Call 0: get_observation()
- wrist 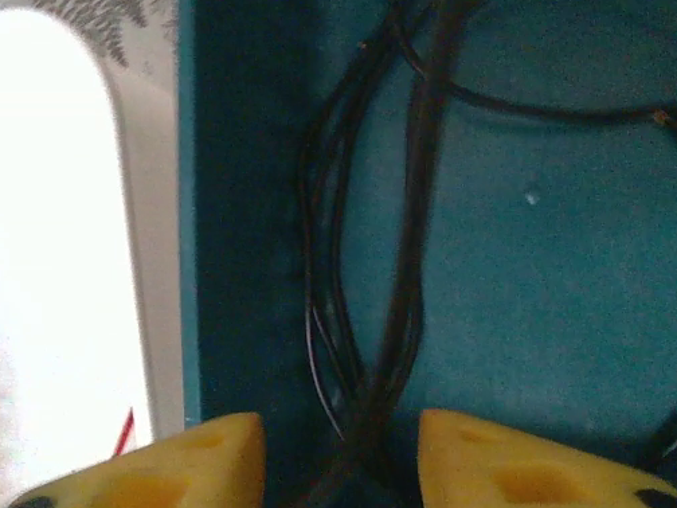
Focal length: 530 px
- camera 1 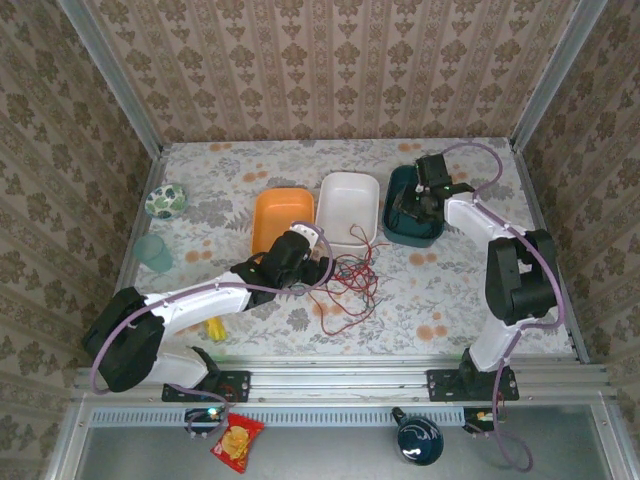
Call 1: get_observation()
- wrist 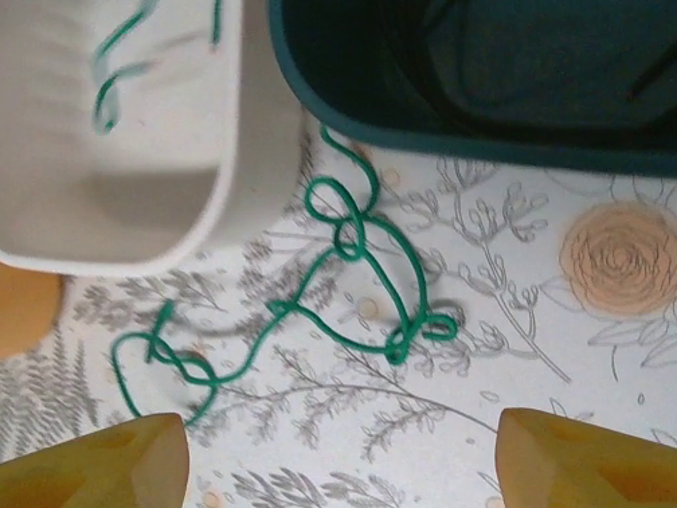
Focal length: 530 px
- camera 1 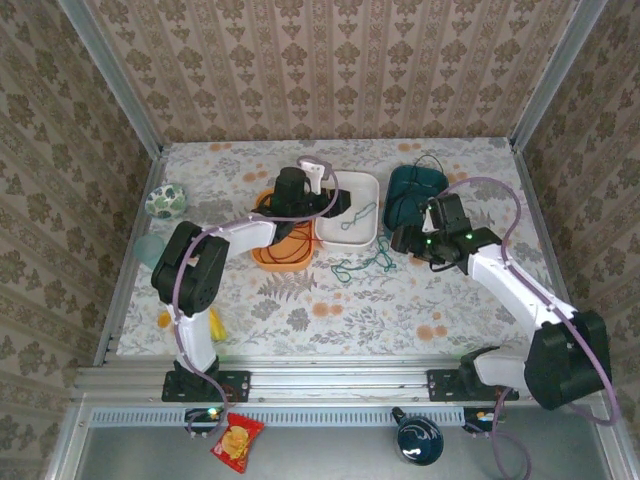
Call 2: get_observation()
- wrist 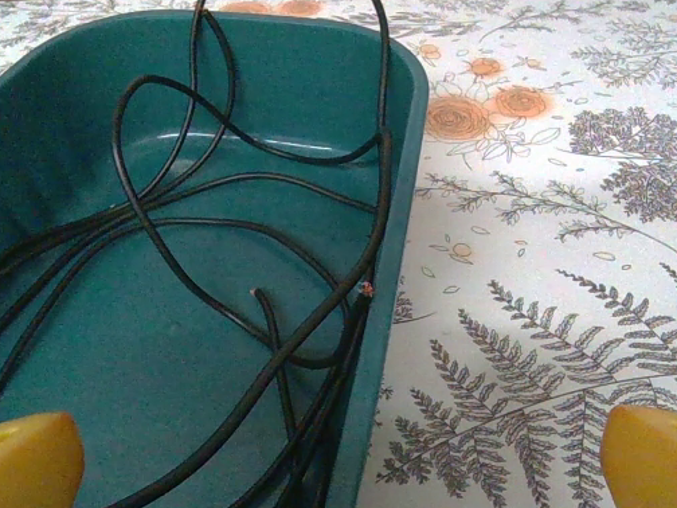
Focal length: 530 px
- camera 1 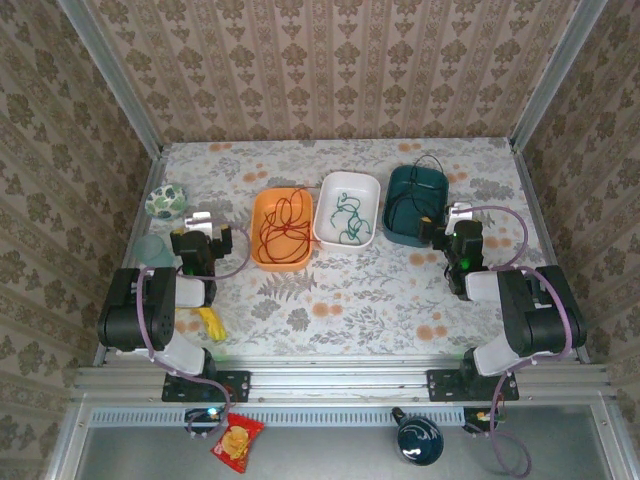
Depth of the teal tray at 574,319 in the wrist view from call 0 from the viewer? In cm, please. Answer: Approximately 15.7cm.
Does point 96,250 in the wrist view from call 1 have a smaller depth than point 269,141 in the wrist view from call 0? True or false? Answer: False.
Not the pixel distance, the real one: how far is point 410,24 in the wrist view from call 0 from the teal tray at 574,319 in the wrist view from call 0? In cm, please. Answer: Approximately 10.7cm.
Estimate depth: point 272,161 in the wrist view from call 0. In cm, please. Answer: Approximately 16.0cm.
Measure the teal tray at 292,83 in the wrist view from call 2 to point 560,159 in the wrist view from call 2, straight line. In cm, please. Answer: Approximately 13.7cm.
